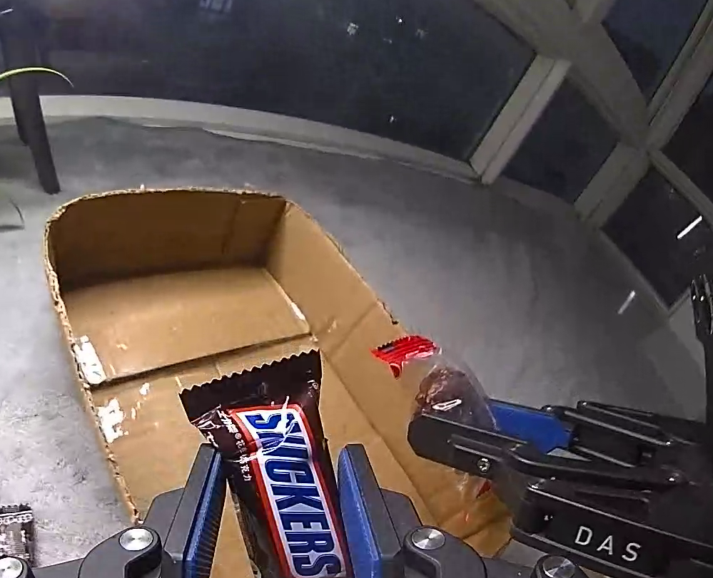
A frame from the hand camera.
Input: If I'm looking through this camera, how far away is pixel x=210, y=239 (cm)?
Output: 28.6
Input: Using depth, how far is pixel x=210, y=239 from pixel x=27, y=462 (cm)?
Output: 18.5
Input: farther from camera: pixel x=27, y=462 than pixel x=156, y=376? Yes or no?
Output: No
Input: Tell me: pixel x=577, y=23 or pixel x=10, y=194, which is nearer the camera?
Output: pixel x=10, y=194
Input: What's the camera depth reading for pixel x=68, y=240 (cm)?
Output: 20.6
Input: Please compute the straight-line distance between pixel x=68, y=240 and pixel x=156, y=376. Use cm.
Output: 9.4
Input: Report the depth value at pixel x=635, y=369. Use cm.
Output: 64.3
